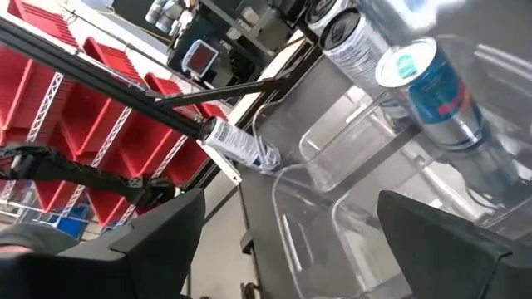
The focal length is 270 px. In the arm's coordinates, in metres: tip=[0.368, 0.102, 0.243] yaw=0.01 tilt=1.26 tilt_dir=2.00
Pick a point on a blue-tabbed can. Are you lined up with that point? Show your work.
Blue-tabbed can: at (416, 74)
Going straight down, the gripper lands at: (507, 290)
Offset right in the image: about 0.045 m, ignoring height (the point only appears left of the landing spot because of the viewpoint)
Offset up in the image: about 0.133 m
Image right, in the arm's axes = (cos(yaw), sin(yaw)) = (cos(0.01), sin(0.01)) = (1.000, 0.010)
Image up, in the arm's axes = (-sin(yaw), cos(yaw)) = (-0.010, 1.000)
Move = offset right * image right + offset up * image up = 0.045 * (1.000, 0.010) + 0.133 * (-0.010, 1.000) = (0.044, 0.133) m
Target = tip + move = (0.368, 0.102) + (0.044, 0.133) = (0.412, 0.235) m
Length of the move = sqrt(0.044^2 + 0.133^2) = 0.140 m
Lined up (within 0.02 m)? 0.140 >= 0.02, so no
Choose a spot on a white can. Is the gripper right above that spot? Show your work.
White can: at (224, 137)
Going straight down, the gripper lands at: (507, 290)
Offset right in the image: about -0.257 m
Offset up in the image: about 0.273 m
Image right, in the arm's axes = (cos(yaw), sin(yaw)) = (cos(0.01), sin(0.01)) = (1.000, 0.010)
Image up, in the arm's axes = (-sin(yaw), cos(yaw)) = (-0.010, 1.000)
Move = offset right * image right + offset up * image up = -0.257 * (1.000, 0.010) + 0.273 * (-0.010, 1.000) = (-0.260, 0.270) m
Target = tip + move = (0.368, 0.102) + (-0.260, 0.270) = (0.108, 0.372) m
Length of the move = sqrt((-0.260)^2 + 0.270^2) = 0.375 m
Lined up (within 0.02 m)? 0.375 >= 0.02, so no
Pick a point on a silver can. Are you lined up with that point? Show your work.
Silver can: at (353, 45)
Going straight down, the gripper lands at: (507, 290)
Offset right in the image: about 0.012 m, ignoring height (the point only appears left of the landing spot because of the viewpoint)
Offset up in the image: about 0.207 m
Image right, in the arm's axes = (cos(yaw), sin(yaw)) = (cos(0.01), sin(0.01)) = (1.000, 0.010)
Image up, in the arm's axes = (-sin(yaw), cos(yaw)) = (-0.010, 1.000)
Move = offset right * image right + offset up * image up = 0.012 * (1.000, 0.010) + 0.207 * (-0.010, 1.000) = (0.010, 0.207) m
Target = tip + move = (0.368, 0.102) + (0.010, 0.207) = (0.378, 0.309) m
Length of the move = sqrt(0.010^2 + 0.207^2) = 0.207 m
Lined up (within 0.02 m)? 0.207 >= 0.02, so no
